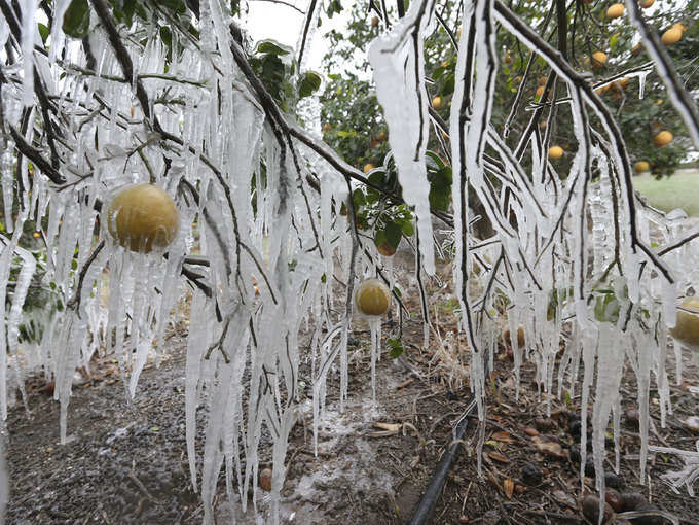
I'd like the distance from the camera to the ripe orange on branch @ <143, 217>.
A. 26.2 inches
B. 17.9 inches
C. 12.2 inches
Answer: B
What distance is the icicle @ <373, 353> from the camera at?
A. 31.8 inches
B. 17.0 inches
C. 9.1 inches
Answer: A
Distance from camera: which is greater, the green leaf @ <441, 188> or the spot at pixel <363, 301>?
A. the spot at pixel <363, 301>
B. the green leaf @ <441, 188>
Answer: A
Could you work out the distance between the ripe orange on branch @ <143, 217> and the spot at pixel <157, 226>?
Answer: 0.7 inches
